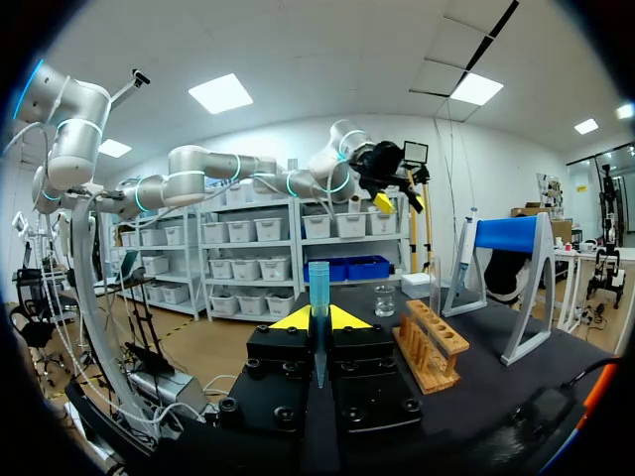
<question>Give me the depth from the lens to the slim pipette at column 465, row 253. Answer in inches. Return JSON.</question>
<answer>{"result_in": 17.0}</answer>
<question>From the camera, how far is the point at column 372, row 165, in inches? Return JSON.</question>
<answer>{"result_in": 17.3}</answer>
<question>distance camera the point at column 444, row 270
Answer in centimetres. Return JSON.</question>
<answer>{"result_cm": 244.2}</answer>
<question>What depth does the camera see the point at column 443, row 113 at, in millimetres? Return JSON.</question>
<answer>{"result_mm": 2324}</answer>
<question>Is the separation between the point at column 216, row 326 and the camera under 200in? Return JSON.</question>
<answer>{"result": true}</answer>
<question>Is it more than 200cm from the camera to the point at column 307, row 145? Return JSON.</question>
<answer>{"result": true}</answer>
